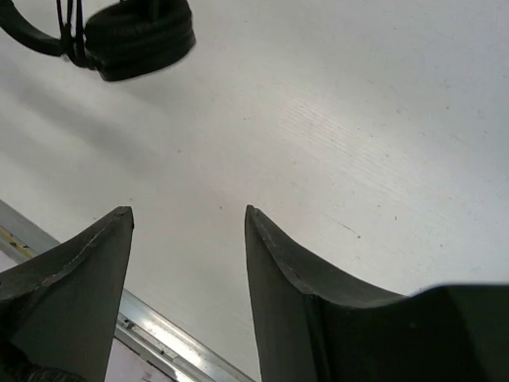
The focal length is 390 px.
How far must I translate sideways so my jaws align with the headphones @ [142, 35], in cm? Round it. 3 left
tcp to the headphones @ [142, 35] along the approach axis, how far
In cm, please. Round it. 12
